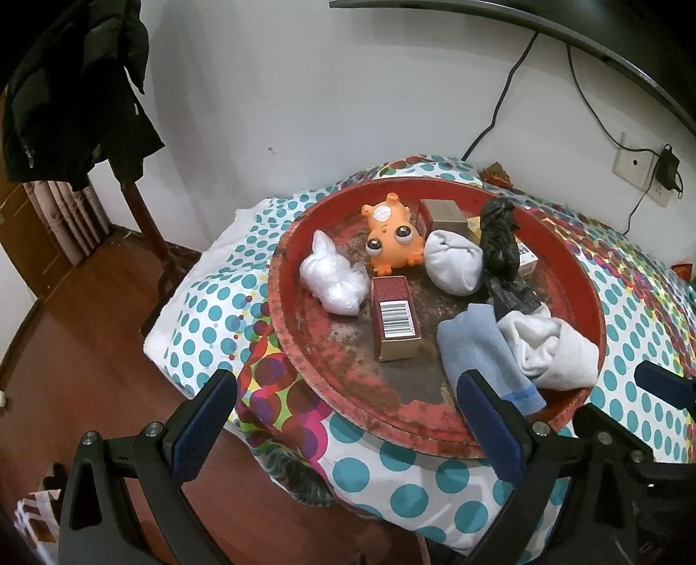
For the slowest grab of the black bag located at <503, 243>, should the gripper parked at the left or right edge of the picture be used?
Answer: left
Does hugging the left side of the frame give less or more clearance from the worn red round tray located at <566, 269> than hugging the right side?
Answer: more
